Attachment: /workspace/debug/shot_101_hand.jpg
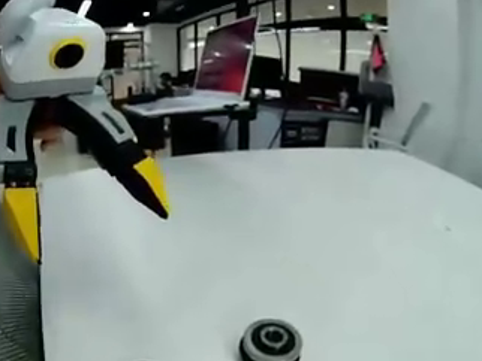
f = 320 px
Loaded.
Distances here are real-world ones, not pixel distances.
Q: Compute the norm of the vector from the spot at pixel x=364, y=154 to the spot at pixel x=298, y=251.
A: approx. 706 mm
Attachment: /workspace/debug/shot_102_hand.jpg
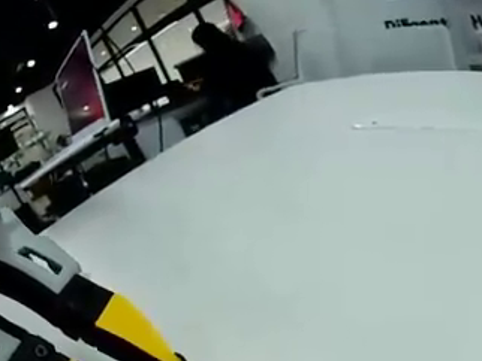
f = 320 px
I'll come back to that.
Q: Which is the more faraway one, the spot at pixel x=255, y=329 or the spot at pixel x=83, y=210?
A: the spot at pixel x=83, y=210
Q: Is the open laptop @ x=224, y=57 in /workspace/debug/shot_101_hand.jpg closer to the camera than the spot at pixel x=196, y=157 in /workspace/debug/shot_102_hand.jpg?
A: no
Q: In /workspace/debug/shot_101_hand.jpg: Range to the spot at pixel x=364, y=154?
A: approx. 947 mm
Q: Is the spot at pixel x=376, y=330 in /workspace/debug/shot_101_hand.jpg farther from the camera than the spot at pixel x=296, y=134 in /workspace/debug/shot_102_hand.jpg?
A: no
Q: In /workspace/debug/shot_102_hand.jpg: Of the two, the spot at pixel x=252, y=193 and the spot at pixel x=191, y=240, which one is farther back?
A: the spot at pixel x=252, y=193
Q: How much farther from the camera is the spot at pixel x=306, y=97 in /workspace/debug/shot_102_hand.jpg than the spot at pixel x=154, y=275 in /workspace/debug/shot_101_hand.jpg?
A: 558 mm
